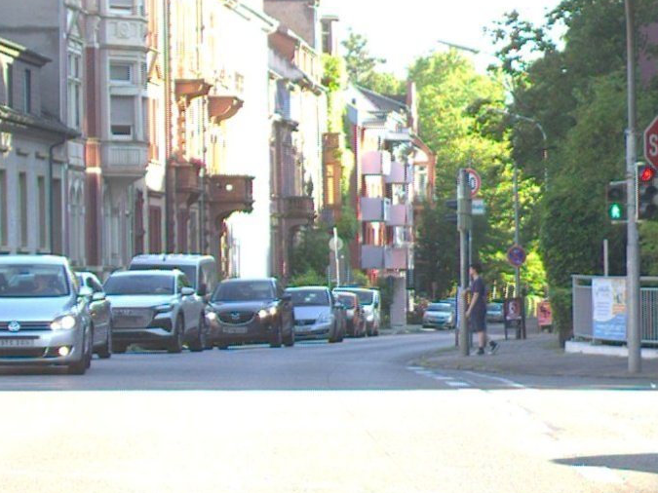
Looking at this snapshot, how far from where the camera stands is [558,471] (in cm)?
2417

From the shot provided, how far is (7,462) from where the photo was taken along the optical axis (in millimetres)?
25054

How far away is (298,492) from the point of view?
22068mm

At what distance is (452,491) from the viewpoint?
72.5ft

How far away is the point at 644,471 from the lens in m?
24.0

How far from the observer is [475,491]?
22.1 m

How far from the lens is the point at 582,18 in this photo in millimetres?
77213

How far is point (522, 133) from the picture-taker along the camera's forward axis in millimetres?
76271

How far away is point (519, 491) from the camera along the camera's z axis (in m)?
22.2
